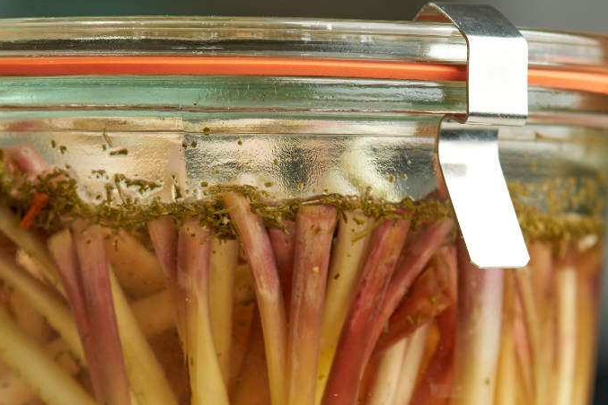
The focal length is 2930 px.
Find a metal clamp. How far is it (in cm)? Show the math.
Position in the image: (481, 134)
Opposite edges: (481, 4), (487, 266)
Size in the image = sqrt((487 - 481)^2 + (266 - 4)^2) = 262 px
Physical size ≈ 3.4 cm
Distance from the camera = focal length * physical size / size in the image = 2930 * 3.4 / 262 = 38.0 cm
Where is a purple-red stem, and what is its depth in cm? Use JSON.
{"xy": [355, 356], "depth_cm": 38.4}
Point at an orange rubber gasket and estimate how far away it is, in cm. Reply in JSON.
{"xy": [270, 67], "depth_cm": 37.9}
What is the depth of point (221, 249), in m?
0.38
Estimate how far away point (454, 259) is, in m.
0.39
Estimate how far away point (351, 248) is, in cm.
38.3
